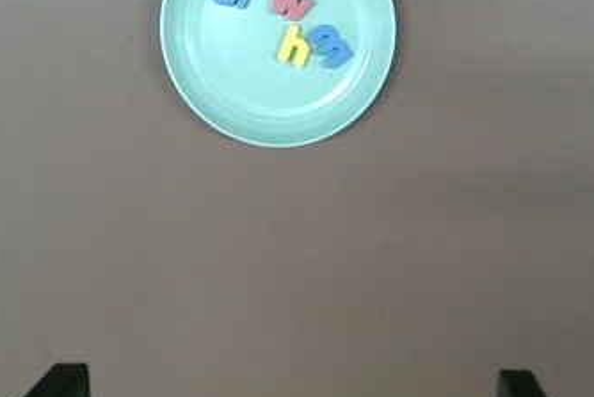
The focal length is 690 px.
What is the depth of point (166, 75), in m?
0.614
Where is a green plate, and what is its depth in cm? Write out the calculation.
Pixel: (223, 29)
Edge pixels: (160, 28), (395, 28)
Size in the image = 395 - 160 = 235 px
True size ~ 19.9 cm
Distance from the camera = focal length * true size / size in the image = 690 * 19.9 / 235 = 58.4 cm
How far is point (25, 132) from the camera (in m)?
0.620
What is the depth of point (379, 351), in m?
0.682
